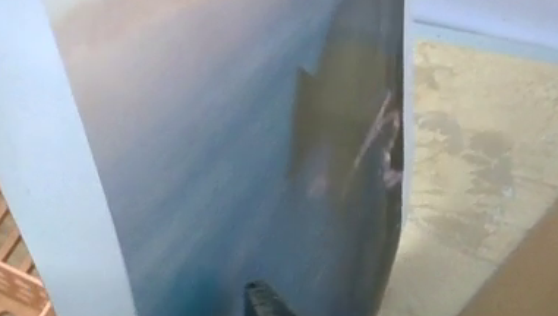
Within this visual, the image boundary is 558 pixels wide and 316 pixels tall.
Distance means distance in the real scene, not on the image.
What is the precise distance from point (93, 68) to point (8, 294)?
390 mm

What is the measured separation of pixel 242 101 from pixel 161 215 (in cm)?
3.8

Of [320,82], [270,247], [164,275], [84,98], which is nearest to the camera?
[84,98]

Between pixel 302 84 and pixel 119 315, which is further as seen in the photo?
pixel 302 84

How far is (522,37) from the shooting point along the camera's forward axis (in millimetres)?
549

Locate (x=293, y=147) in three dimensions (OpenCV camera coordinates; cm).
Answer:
(0.3, -0.3, 16.6)

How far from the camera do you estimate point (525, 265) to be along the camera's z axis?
0.42m

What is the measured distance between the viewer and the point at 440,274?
42.5cm

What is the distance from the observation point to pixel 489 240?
437mm

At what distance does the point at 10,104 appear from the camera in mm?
78

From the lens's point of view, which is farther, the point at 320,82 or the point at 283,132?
the point at 320,82

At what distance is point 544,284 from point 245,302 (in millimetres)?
338

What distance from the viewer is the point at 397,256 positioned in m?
0.43

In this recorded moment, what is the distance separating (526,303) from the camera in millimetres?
410

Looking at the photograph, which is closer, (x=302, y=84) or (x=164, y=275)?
(x=164, y=275)

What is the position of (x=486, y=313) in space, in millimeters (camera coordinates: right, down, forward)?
(128, 98, 407)

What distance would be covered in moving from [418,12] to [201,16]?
487mm

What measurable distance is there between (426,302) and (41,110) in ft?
1.22

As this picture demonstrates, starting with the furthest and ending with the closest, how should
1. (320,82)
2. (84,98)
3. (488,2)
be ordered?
(488,2)
(320,82)
(84,98)

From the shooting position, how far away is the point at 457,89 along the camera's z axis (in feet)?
1.68

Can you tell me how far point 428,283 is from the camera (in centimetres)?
42.2

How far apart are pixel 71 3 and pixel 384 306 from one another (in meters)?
0.36

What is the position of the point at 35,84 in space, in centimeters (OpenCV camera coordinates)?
(-3.1, -0.9, 7.8)
